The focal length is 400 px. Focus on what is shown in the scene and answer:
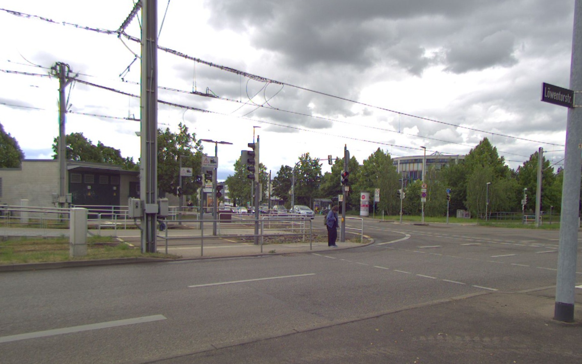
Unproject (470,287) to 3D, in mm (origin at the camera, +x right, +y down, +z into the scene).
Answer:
(3321, 1878, 7519)

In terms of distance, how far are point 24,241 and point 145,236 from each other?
5048mm

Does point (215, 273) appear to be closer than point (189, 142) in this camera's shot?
Yes

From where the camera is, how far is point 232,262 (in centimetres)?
996

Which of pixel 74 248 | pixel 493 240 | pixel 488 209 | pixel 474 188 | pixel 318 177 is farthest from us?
pixel 318 177

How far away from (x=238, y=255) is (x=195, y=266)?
2.28 metres

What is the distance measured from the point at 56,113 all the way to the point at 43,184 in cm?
724

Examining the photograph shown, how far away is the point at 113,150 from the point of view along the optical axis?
59.7 meters

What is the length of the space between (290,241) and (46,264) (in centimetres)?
860

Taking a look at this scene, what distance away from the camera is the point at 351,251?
1274 cm

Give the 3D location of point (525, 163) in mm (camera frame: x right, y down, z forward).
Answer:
(38877, -2929, 68862)

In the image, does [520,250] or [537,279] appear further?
[520,250]

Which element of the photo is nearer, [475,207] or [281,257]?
[281,257]

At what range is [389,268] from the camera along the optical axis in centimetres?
955

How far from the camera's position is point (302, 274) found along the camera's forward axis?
8.45 meters

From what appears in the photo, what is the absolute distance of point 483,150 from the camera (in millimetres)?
66193

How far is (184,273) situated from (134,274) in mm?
954

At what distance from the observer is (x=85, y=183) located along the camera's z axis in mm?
28018

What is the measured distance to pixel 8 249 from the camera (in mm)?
10459

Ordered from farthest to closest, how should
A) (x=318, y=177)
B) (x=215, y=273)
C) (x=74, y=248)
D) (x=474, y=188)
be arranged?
1. (x=318, y=177)
2. (x=474, y=188)
3. (x=74, y=248)
4. (x=215, y=273)

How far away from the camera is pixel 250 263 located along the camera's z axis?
9762 millimetres

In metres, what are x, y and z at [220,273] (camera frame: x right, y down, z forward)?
(-1.49, 1.85, 8.33)

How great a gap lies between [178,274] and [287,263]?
2.82 m
